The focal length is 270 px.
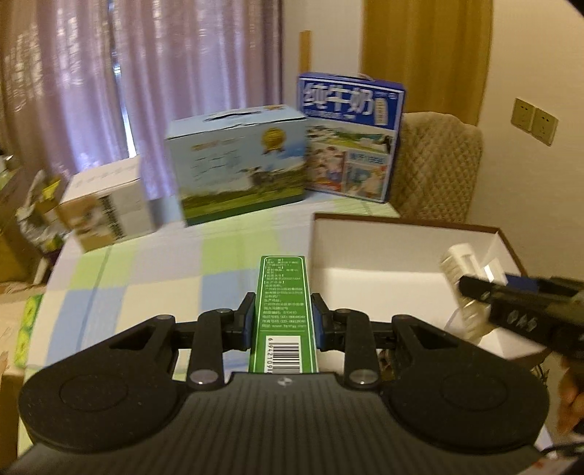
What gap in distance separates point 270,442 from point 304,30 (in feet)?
3.677

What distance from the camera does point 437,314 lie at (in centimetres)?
39.0

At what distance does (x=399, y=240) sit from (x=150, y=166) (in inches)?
55.19

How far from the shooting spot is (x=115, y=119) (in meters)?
1.145

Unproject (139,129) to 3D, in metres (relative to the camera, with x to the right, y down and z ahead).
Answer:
(-0.778, -0.550, 1.235)

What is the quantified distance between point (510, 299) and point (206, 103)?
1.479 m

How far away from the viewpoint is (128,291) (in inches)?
16.66

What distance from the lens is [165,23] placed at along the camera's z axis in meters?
0.945

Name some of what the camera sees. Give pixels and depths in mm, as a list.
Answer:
- green carton (284, 311): 124 mm

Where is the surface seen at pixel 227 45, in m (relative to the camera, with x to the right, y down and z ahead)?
(-0.287, -0.928, 1.098)

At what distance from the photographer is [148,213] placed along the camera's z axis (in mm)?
513

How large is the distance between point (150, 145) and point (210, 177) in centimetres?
105.8

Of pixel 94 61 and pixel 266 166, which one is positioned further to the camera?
pixel 94 61

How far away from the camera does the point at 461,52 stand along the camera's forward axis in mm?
559

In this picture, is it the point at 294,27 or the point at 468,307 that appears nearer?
the point at 468,307

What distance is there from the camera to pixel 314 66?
827 mm

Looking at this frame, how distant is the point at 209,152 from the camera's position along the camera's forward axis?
0.481 metres

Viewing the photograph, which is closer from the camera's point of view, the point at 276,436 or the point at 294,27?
the point at 276,436
